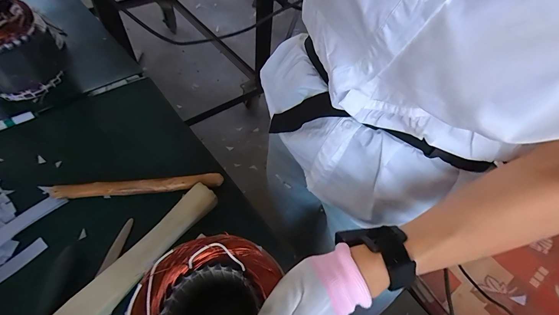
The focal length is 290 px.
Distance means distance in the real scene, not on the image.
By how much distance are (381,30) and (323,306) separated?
0.211 m

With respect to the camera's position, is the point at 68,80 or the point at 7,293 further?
the point at 68,80

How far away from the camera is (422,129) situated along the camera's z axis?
0.261 meters

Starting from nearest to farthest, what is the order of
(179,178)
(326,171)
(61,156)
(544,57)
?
(544,57)
(326,171)
(179,178)
(61,156)

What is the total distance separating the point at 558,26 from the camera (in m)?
0.142

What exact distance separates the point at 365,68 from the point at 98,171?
1.932 ft

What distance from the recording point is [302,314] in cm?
22.5

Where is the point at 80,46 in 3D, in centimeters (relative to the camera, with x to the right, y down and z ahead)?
(-40.7, -22.7, 60.4)

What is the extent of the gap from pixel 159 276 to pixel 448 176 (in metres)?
0.304

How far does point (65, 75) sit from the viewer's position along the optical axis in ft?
1.828

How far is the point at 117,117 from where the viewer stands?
59.8cm

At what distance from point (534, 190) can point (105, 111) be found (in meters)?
0.652

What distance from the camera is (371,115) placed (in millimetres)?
288

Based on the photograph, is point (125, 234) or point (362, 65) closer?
point (362, 65)

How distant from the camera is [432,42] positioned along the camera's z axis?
0.183 metres

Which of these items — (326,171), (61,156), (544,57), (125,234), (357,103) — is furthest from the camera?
(61,156)

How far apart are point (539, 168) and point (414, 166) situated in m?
0.100

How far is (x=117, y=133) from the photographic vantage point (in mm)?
614

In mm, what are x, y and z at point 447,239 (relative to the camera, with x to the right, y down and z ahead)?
(143, 70, 251)

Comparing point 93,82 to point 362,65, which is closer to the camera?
point 362,65

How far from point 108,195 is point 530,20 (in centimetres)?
50.1

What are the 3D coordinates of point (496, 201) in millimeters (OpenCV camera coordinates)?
(181, 37, 247)

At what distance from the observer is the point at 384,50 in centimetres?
21.3
